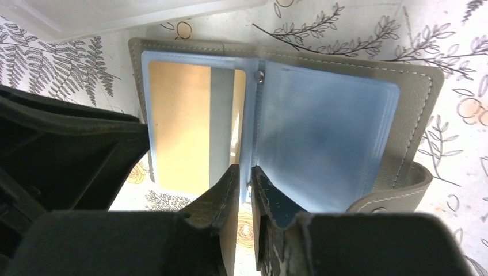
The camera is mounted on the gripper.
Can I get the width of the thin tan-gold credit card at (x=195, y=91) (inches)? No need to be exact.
roughly 2 inches
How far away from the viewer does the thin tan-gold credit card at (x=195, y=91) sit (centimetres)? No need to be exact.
The depth is 13 centimetres.
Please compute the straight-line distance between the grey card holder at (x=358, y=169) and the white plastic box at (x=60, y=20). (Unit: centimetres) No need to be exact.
Looks like 16 centimetres.
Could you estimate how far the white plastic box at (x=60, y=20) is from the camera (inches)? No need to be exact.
Roughly 5 inches.
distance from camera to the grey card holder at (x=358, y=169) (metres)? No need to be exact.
That's 0.12 metres.
